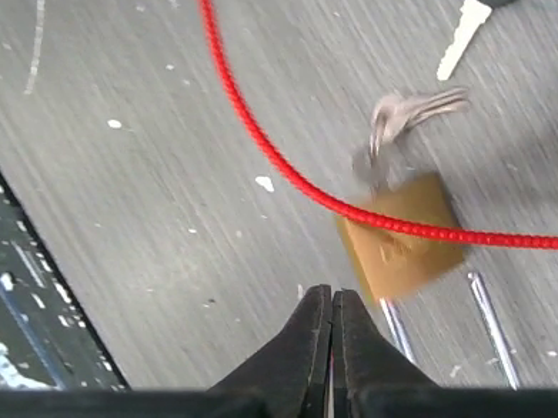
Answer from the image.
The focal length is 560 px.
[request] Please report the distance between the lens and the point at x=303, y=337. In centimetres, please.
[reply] ~10.4 centimetres.
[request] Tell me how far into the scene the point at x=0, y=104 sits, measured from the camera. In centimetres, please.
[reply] ~39.7 centimetres.
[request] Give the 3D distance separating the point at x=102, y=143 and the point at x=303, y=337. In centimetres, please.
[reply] ~28.9 centimetres.
